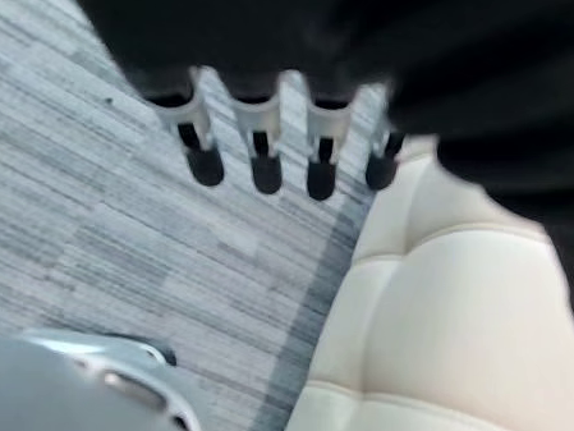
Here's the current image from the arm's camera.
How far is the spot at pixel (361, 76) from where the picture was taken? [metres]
0.094 m
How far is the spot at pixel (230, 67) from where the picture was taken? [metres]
0.113 m
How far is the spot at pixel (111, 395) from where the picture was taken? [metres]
0.164 m
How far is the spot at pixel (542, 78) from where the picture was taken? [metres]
0.066 m
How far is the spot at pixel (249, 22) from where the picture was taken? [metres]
0.096 m
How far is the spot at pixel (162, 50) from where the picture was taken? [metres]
0.105 m
